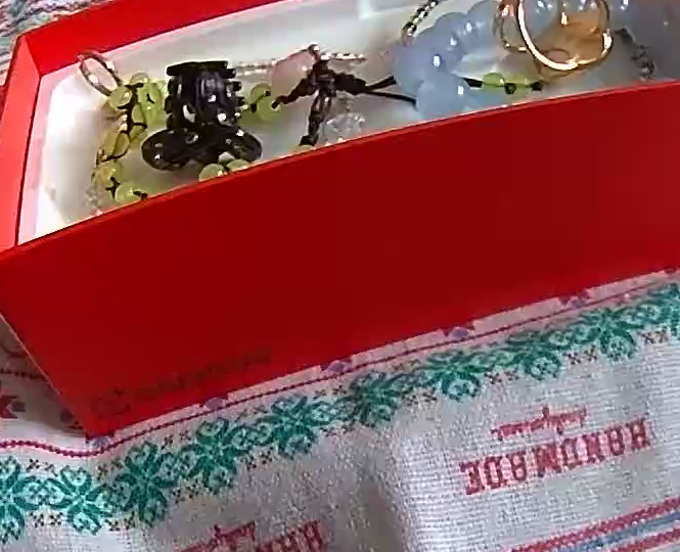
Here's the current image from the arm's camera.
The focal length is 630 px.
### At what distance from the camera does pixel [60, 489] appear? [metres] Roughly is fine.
About 0.15 m.

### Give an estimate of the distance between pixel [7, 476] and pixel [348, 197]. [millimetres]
They're about 95 mm apart.

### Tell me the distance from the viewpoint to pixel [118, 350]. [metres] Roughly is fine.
It's about 0.15 m away.

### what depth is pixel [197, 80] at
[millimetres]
Its depth is about 154 mm.

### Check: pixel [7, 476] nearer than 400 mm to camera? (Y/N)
Y

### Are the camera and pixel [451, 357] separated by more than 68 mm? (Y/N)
Y

